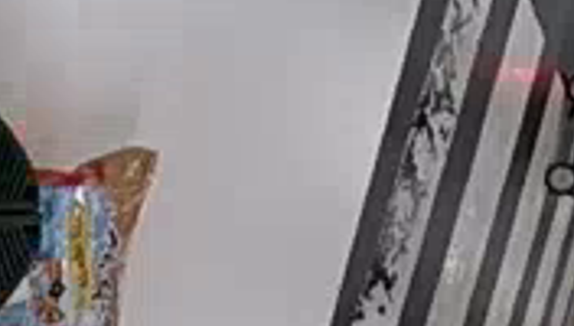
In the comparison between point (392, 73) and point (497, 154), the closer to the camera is point (392, 73).
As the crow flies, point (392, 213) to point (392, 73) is 1.98 m.
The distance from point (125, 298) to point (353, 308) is 2.08 m.
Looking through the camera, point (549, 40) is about 3.77 m away.
